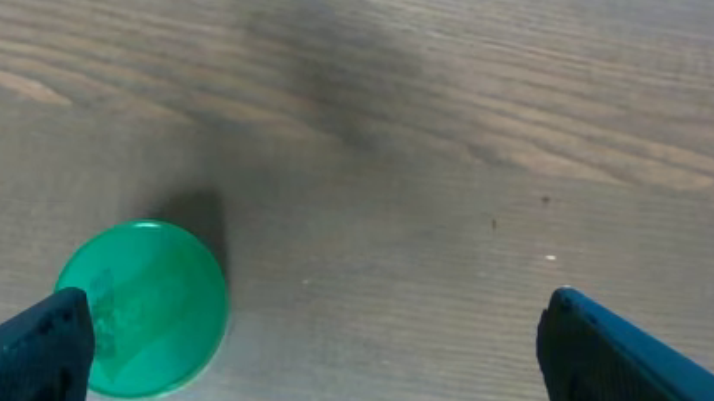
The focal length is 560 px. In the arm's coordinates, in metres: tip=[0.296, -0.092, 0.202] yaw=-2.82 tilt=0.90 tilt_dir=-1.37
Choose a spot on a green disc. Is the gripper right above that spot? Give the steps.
Green disc: pixel (144, 268)
Going straight down, the gripper lands at: (247, 360)
Error right in the picture ≈ -0.045 m
Error up in the picture ≈ 0.030 m
Picture right, in the arm's axes = (cos(yaw), sin(yaw)) = (cos(-2.82), sin(-2.82)) = (-0.949, -0.316)
Picture up, in the arm's axes = (-sin(yaw), cos(yaw)) = (0.316, -0.949)
Move = error right · picture right + error up · picture up = -0.045 · (-0.949, -0.316) + 0.030 · (0.316, -0.949) = (0.052, -0.014) m
Target = tip + move = (0.296, -0.092) + (0.052, -0.014) = (0.348, -0.106) m
Length of the move = √(0.052² + (-0.014)²) = 0.054 m
Lined up (within 0.02 m)? 0.054 ≥ 0.02, so no
